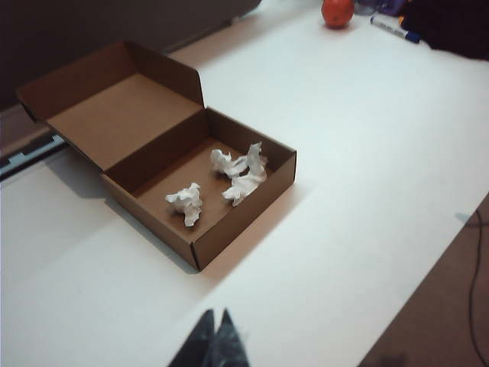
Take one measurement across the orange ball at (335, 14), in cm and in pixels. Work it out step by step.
Physical size ≈ 7.3 cm
Edges: (322, 14), (352, 14)
Apparent size = 352 - 322 = 30 px
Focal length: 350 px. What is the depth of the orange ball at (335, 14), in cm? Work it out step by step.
Distance = focal length · physical size / apparent size = 350 · 7.3 / 30 = 85.2 cm
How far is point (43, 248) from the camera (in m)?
0.47
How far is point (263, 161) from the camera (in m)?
0.53
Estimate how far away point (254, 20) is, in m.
0.94
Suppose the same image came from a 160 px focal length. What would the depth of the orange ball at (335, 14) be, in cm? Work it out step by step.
Distance = focal length · physical size / apparent size = 160 · 7.3 / 30 = 38.9 cm
